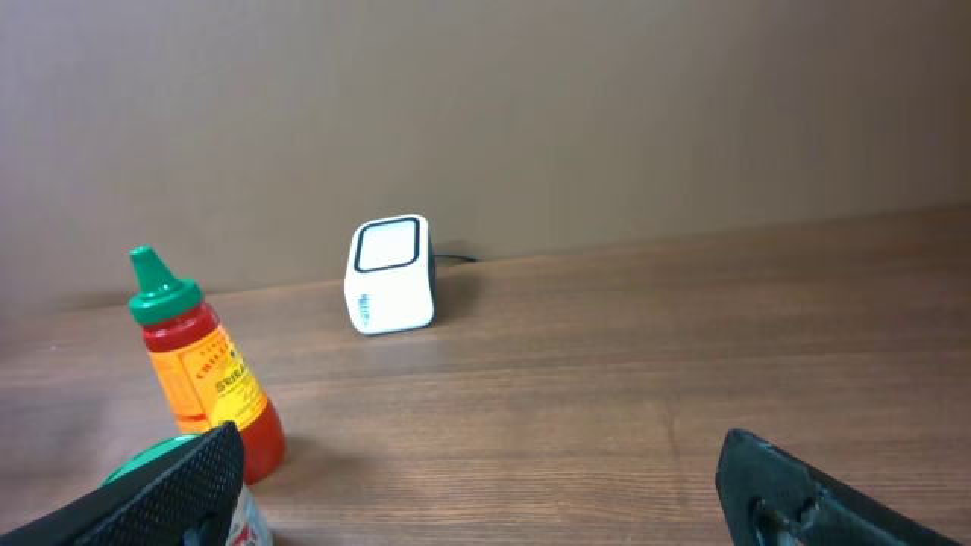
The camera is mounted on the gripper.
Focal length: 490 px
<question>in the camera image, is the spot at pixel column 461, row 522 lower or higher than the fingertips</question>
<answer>lower</answer>
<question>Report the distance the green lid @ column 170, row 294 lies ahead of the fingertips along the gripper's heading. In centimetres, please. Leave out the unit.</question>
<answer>19.7</answer>
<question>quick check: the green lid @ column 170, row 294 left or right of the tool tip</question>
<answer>left</answer>
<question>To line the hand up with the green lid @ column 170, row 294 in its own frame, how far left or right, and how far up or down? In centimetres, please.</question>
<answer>left by 19.4 and down by 6.8</answer>
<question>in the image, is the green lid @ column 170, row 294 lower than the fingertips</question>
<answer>no</answer>
